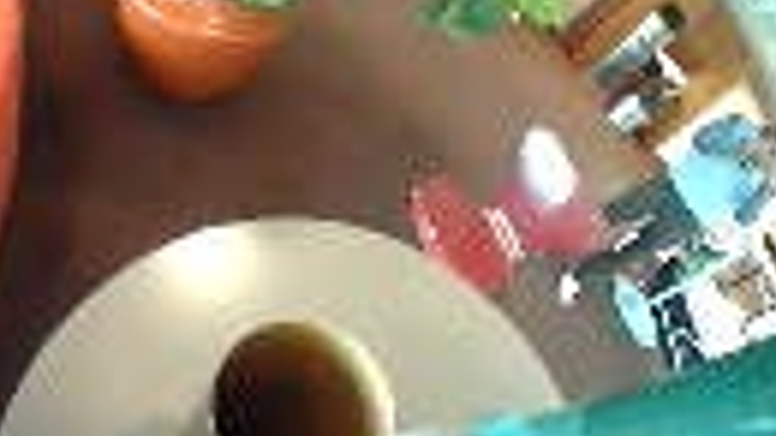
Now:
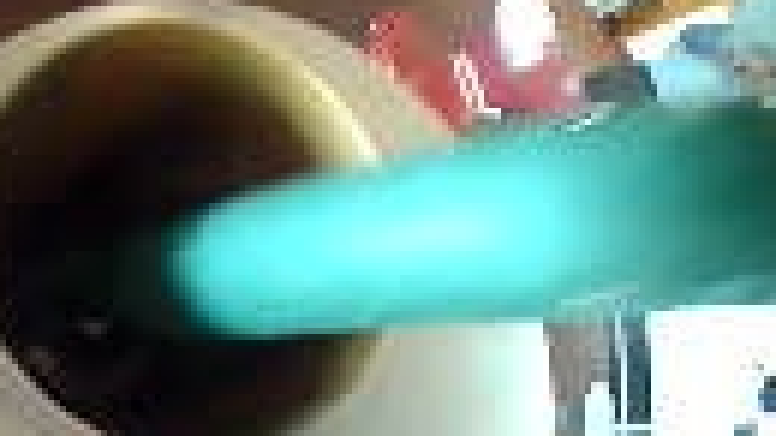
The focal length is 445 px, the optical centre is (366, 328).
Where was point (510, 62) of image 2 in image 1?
[542, 205]
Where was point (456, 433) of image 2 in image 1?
out of view
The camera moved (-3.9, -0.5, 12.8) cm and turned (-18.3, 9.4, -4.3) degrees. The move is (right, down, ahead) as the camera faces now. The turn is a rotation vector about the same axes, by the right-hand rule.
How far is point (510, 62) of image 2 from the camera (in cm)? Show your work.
Match in image 1: (542, 205)
Lens distortion: too large to triangulate
Depth: about 119.4 cm
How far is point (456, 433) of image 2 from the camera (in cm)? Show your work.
Match in image 1: out of view, so can't triangulate
Depth: about 55.1 cm
